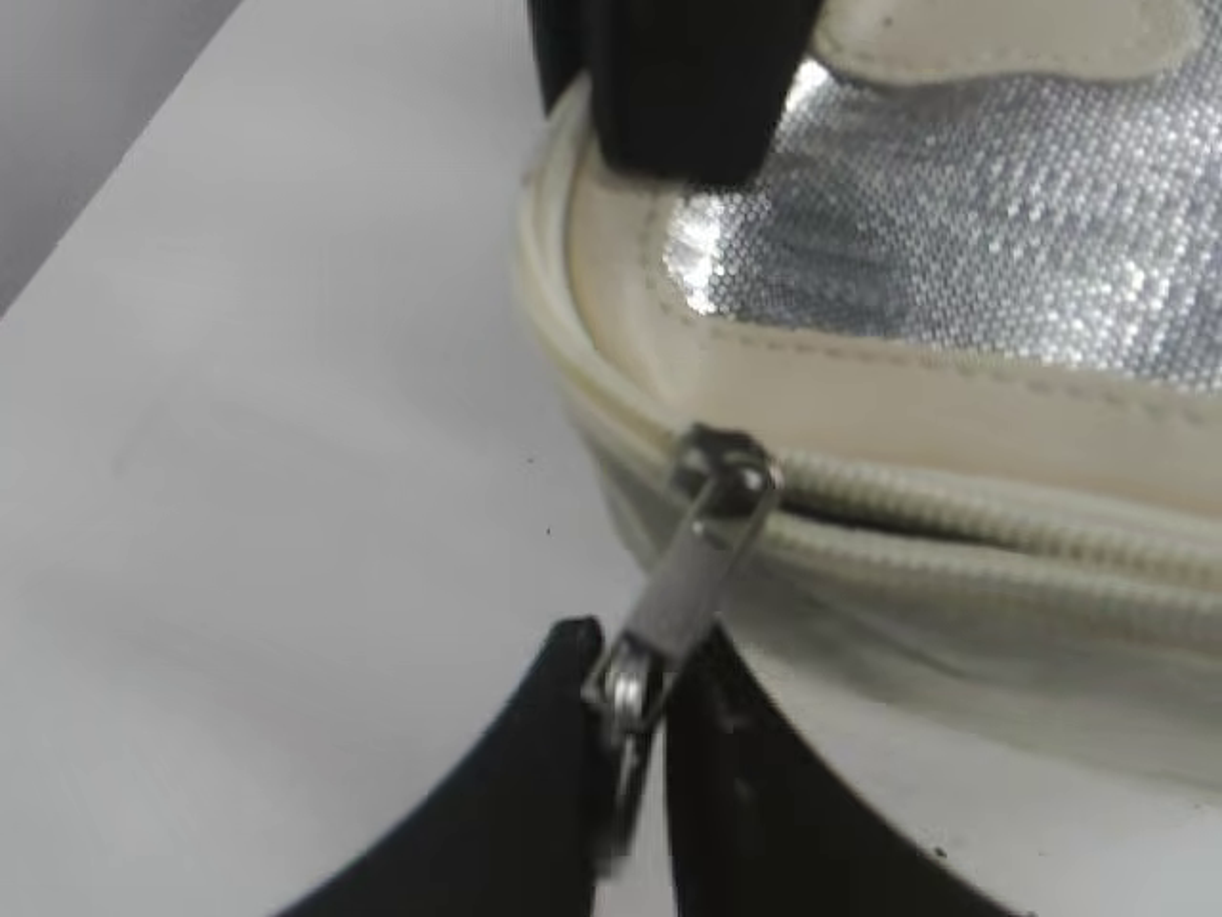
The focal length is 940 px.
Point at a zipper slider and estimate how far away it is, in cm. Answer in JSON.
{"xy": [728, 472], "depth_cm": 9.0}
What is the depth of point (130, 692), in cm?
26.5
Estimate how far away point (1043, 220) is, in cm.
10.5
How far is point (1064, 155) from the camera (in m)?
0.108
